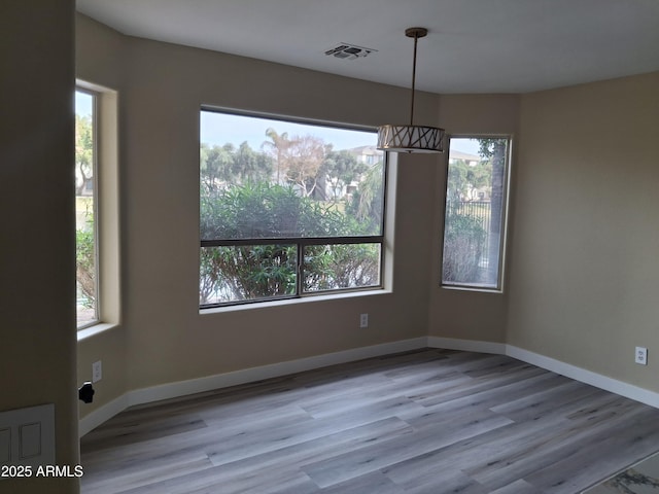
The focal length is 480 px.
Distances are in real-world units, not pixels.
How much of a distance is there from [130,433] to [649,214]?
3.90 metres

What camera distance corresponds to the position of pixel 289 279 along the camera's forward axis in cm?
409

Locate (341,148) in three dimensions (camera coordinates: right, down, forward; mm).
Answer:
(105, -869, 4285)

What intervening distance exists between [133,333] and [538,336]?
3433 millimetres

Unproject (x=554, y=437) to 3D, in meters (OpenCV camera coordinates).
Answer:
(1.44, 1.22, 3.10)

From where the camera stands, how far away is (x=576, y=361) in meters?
4.13

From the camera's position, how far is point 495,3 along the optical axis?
244 cm

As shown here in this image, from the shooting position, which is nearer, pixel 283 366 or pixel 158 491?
pixel 158 491

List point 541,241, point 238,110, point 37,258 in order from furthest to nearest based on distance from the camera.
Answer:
point 541,241
point 238,110
point 37,258

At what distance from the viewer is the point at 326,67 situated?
3811 millimetres

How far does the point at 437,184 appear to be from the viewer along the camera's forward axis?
4680 mm

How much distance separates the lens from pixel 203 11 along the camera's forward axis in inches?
106

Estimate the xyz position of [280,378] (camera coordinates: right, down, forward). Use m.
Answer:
(-0.40, 1.06, 3.93)

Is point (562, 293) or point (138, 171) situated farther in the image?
point (562, 293)

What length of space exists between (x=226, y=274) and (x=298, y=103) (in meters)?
1.47

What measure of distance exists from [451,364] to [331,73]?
274 cm

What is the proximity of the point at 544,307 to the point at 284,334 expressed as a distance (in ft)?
7.63

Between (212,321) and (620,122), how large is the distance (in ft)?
11.4

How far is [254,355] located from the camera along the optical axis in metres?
3.85

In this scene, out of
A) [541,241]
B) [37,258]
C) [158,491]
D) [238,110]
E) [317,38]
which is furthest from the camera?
[541,241]

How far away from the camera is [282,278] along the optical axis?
405 cm

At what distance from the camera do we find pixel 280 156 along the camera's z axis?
156 inches

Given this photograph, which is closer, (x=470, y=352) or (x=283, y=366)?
(x=283, y=366)
